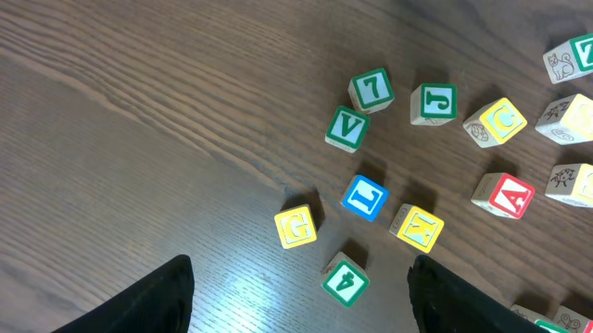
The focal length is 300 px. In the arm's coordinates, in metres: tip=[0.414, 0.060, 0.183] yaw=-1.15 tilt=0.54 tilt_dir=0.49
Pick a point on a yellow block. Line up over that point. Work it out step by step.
Yellow block: at (295, 226)
Spot straight below the gripper: (303, 222)
Gap right in the image ≈ -0.008 m
Gap up in the image ≈ -0.003 m
Image right, in the arm's axes = (cos(yaw), sin(yaw)) = (cos(-1.15), sin(-1.15)) = (0.408, -0.913)
Image up, in the arm's axes = (-sin(yaw), cos(yaw)) = (0.913, 0.408)
Move = gap right × image right + gap up × image up = -0.008 × (0.408, -0.913) + (-0.003) × (0.913, 0.408) = (-0.006, 0.006) m
New position = tip + move = (0.414, 0.060) + (-0.006, 0.006) = (0.408, 0.066) m
Distance to move = √((-0.006)² + 0.006²) = 0.008 m
Lined up already (within 0.02 m)? 0.008 < 0.02, so yes
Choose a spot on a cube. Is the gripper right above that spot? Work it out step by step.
Cube: at (369, 88)
Spot straight below the gripper: (303, 222)
Gap right in the image ≈ 0.055 m
Gap up in the image ≈ 0.115 m
Image right, in the arm's axes = (cos(yaw), sin(yaw)) = (cos(-1.15), sin(-1.15)) = (0.408, -0.913)
Image up, in the arm's axes = (-sin(yaw), cos(yaw)) = (0.913, 0.408)
Move = gap right × image right + gap up × image up = 0.055 × (0.408, -0.913) + 0.115 × (0.913, 0.408) = (0.127, -0.003) m
New position = tip + move = (0.414, 0.060) + (0.127, -0.003) = (0.541, 0.057) m
Distance to move = √(0.127² + (-0.003)²) = 0.127 m
Lined up (within 0.02 m)? 0.127 ≥ 0.02, so no
